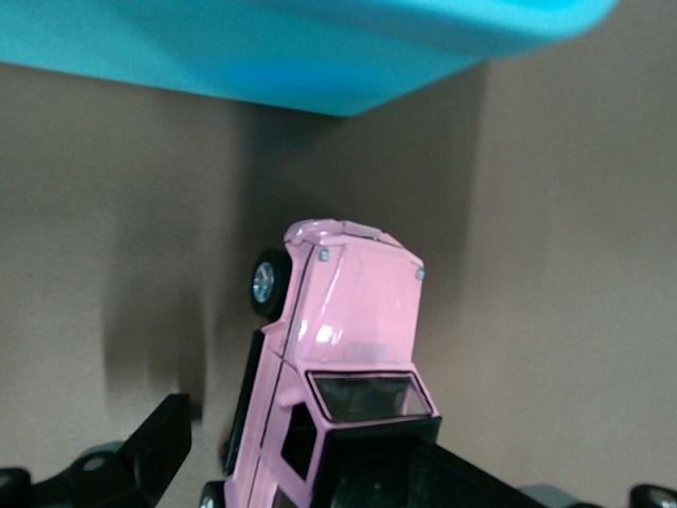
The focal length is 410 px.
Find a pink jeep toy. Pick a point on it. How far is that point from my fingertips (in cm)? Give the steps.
Where the fingertips would meet: pixel (314, 404), depth ~ 16.4 cm
Pink jeep toy: pixel (334, 412), depth ~ 10.4 cm
Forward = object depth - fingertip depth = 10.4 - 16.4 = -6.0 cm
Right of the fingertips ~ 0.9 cm
Down from the fingertips ~ -2.0 cm
Straight-line distance = sqrt(forward**2 + right**2 + down**2) = sqrt((-6.0)**2 + 0.9**2 + (-2.0)**2) = 6.4 cm
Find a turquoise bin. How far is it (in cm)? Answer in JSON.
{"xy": [334, 57], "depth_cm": 9.0}
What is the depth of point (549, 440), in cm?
19.4
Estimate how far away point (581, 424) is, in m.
0.198
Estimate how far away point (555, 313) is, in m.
0.187
